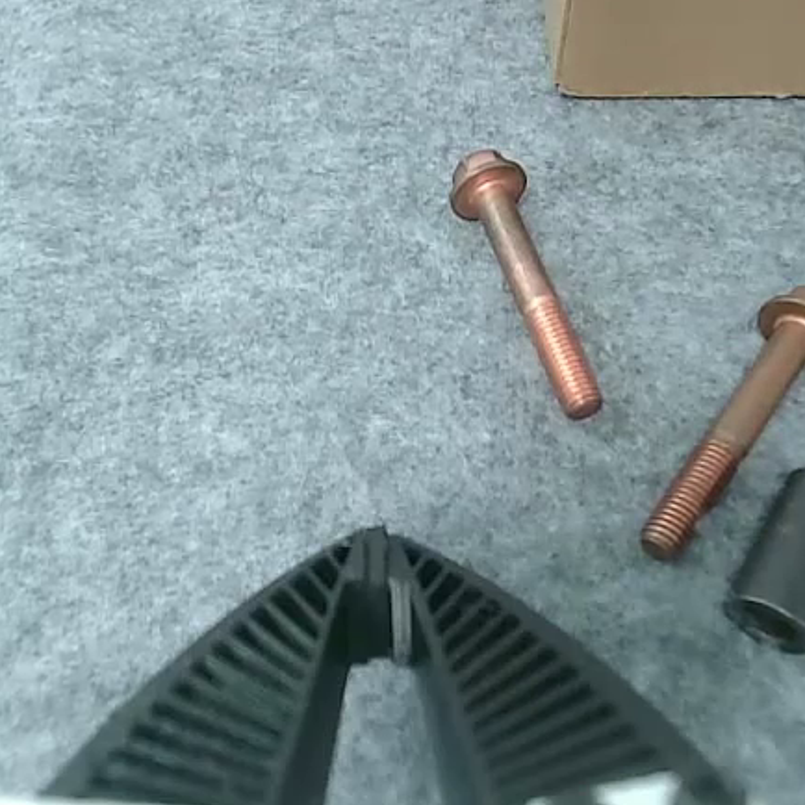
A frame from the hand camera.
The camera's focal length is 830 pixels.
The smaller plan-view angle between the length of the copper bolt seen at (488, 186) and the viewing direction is 9°.
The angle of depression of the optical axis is 59°.
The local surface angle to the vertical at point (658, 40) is 1°.
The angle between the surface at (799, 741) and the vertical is 90°.
